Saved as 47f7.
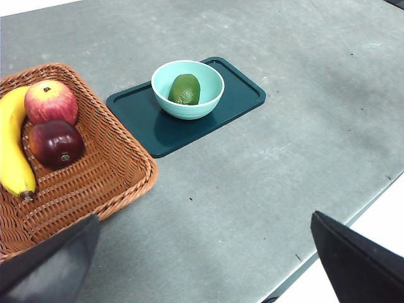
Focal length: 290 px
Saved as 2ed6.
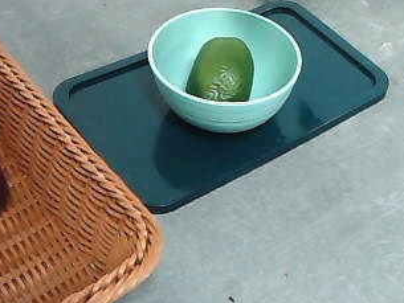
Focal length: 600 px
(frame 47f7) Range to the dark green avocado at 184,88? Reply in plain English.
The camera depth at the dark green avocado at 184,88 is 474 millimetres.
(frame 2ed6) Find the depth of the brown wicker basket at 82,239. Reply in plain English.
The z-distance from the camera to the brown wicker basket at 82,239 is 403 millimetres.
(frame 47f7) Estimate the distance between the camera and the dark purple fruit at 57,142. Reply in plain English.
The estimated depth of the dark purple fruit at 57,142 from the camera is 368 millimetres.
